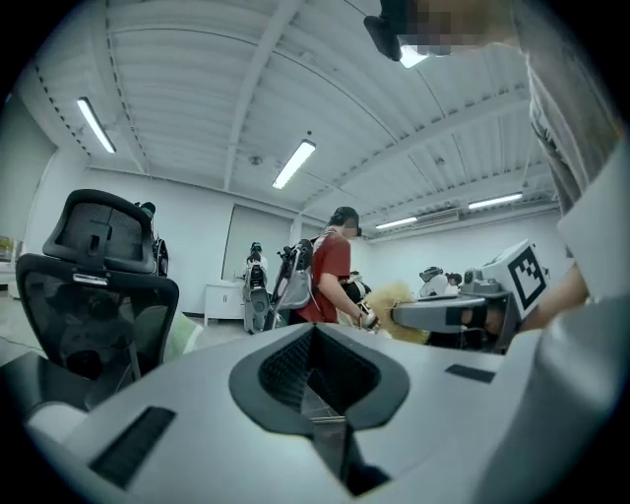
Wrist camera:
Q: distance from camera to the surface at <392, 240>? Measure in m. No need to be exact. Leave out the unit.
A: 4.4
Q: how far away is the surface at <195, 233> from the camera in this shot
Measure in m. No need to be exact. Leave out the unit.
A: 2.5
Q: Which is the more faraway one, the surface at <238, 300> or the surface at <225, 271>?
A: surface at <225, 271>
Q: How far is the surface at <188, 306> from where the picture was taken? Measure in m. No need to be exact. Leave out the unit.
A: 2.2
